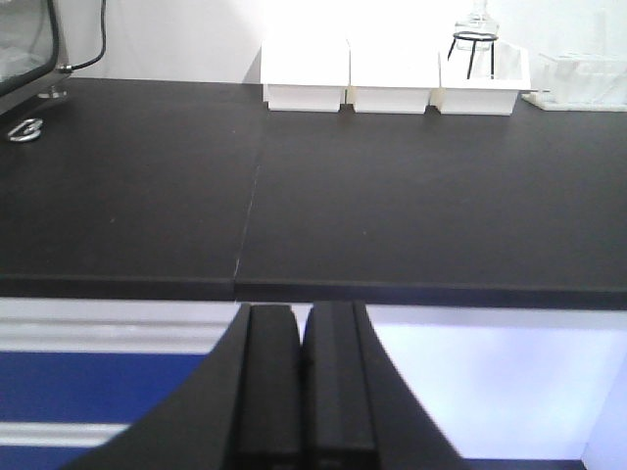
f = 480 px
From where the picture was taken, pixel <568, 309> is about 16.6 in away.
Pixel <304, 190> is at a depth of 22.5 in.
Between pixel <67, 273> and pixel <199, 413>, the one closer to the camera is pixel <199, 413>.
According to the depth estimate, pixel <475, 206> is 21.5 in from the camera.
